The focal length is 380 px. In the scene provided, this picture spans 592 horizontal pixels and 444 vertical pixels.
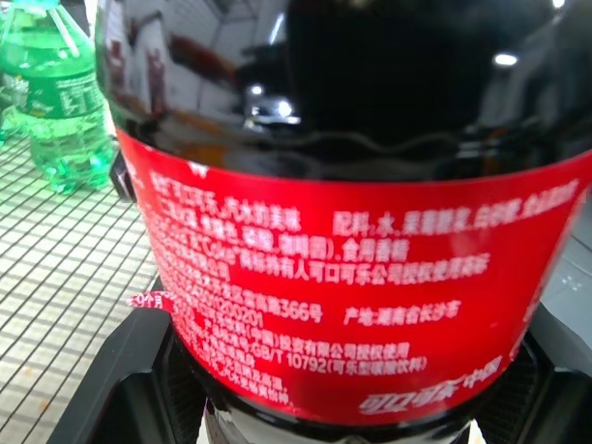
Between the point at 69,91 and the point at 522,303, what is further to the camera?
the point at 69,91

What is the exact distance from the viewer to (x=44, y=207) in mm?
310

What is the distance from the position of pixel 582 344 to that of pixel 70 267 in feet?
0.968

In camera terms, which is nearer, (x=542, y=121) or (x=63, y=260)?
(x=542, y=121)

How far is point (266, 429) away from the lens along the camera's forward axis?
0.202 feet

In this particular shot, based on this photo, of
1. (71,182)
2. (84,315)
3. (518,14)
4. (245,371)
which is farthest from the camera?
(71,182)

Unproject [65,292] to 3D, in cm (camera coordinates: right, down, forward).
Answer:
(-15.6, 4.8, 25.4)

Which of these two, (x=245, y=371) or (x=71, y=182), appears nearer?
(x=245, y=371)

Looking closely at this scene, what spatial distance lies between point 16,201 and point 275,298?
0.347 meters

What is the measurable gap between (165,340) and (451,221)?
0.050 m

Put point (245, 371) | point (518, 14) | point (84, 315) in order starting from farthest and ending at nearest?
point (84, 315), point (245, 371), point (518, 14)

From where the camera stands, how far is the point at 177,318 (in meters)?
0.062

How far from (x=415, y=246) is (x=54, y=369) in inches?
9.51

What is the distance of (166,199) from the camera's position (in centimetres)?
5.1

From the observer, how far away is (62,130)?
27.5 centimetres

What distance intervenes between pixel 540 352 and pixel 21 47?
0.318m

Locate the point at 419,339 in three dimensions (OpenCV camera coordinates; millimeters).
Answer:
(17, 16, 53)

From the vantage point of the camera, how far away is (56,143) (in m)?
0.282

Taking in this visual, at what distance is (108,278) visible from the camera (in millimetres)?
269

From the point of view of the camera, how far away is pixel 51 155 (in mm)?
288

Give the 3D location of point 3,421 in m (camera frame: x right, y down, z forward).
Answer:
(-0.149, 0.102, 0.191)

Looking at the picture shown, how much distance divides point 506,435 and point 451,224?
0.154ft

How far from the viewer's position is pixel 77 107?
10.63 inches
